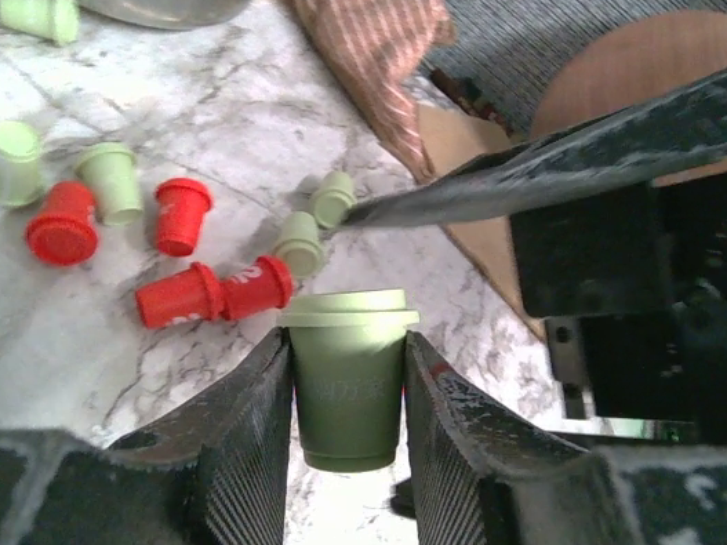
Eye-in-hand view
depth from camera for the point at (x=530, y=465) The point at (x=530, y=465) sits about 0.063 meters away.
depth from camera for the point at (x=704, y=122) The point at (x=704, y=122) sits about 0.144 meters away.
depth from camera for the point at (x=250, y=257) The point at (x=250, y=257) sits about 0.373 meters away.
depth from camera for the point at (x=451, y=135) The point at (x=451, y=135) sits about 0.580 meters away.
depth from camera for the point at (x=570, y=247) The point at (x=570, y=247) sits about 0.163 meters away.
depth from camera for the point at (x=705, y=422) The point at (x=705, y=422) sits about 0.129 meters away.
